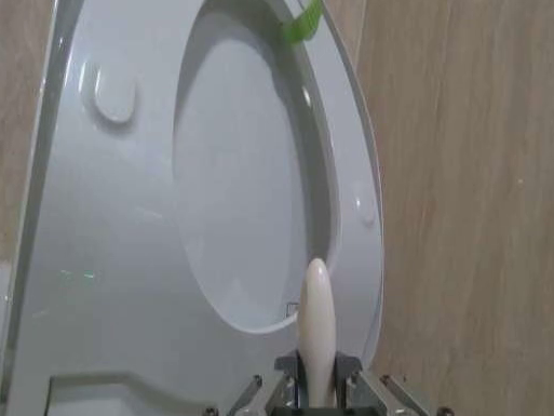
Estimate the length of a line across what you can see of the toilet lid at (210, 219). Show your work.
Physical span ≈ 36.5 cm
Edges: (24, 219), (379, 219)
Span in pixels = 379 − 24 = 355 px
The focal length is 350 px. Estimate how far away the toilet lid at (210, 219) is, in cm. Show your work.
Depth = focal length × physical span ÷ span in pixels = 350 × 36.5 ÷ 355 = 36.0 cm
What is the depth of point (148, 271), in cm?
27.4
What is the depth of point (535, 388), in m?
0.568
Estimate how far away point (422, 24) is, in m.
0.832
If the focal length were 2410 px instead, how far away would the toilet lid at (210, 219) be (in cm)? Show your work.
Depth = focal length × physical span ÷ span in pixels = 2410 × 36.5 ÷ 355 = 247.8 cm
